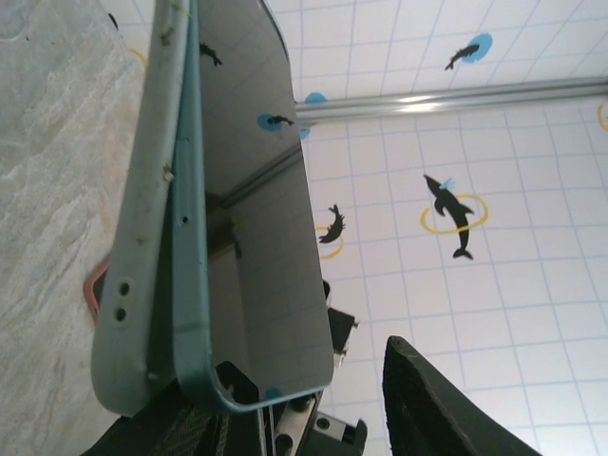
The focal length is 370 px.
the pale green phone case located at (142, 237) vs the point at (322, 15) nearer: the pale green phone case located at (142, 237)
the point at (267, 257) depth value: 4.3 inches
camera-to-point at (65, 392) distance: 15.1 inches
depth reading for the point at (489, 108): 31.5 inches
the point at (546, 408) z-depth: 24.5 inches
